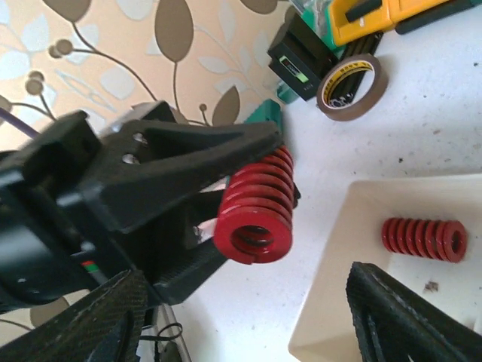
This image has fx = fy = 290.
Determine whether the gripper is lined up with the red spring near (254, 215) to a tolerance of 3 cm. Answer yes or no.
yes
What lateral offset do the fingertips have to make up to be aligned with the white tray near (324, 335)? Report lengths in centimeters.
right 6.3
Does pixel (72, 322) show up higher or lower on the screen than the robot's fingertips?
lower
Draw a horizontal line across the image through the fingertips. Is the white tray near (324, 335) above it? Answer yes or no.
no
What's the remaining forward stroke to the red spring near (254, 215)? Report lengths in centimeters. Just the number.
2.0
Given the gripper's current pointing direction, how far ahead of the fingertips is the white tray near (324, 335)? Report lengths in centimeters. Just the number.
7.5
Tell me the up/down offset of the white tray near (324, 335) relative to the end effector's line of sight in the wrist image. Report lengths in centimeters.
down 13.2
